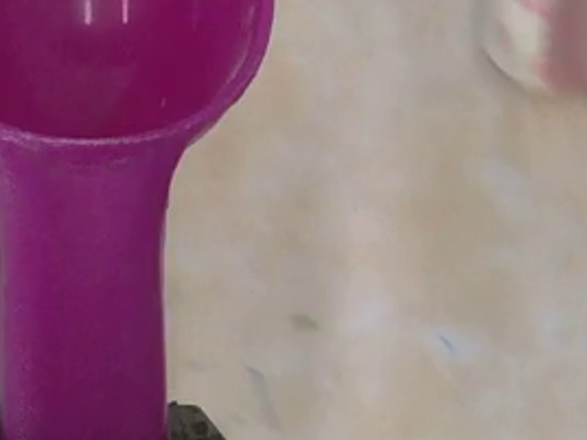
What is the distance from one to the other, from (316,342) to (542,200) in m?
0.090

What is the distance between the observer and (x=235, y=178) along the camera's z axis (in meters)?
0.363

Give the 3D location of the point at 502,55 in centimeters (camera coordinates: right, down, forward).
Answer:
(6.9, -5.5, 34.3)

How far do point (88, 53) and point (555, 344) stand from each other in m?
0.224

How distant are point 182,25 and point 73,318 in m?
0.057

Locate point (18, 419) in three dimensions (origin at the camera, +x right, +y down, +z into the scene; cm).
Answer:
(-3.5, 2.5, 11.5)

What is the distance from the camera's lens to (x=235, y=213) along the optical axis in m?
0.360

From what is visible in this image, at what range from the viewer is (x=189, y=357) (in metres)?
0.352

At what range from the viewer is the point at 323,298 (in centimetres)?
34.8

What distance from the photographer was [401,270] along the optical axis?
1.131 ft

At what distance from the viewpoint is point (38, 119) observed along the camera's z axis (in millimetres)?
150

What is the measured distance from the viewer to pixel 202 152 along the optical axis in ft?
1.208

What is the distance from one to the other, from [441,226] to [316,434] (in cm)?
8.5

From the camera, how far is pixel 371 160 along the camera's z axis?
0.355m

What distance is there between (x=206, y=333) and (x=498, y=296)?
0.103 m

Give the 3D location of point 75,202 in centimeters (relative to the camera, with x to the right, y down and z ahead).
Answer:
(-2.9, -0.2, 12.3)

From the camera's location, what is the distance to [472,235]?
34.3 cm
